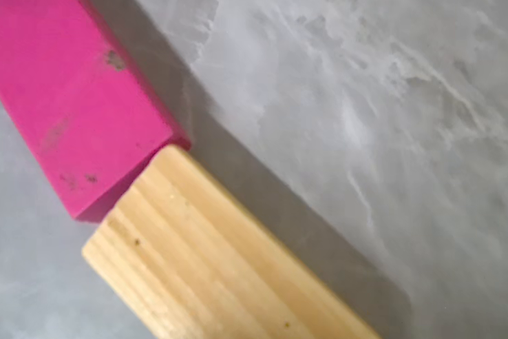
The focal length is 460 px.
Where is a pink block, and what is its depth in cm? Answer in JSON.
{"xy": [93, 120], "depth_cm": 10.3}
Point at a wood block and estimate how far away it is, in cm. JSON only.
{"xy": [267, 338], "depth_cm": 8.9}
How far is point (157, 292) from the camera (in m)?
0.09
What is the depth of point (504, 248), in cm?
10.2
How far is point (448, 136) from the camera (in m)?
0.11
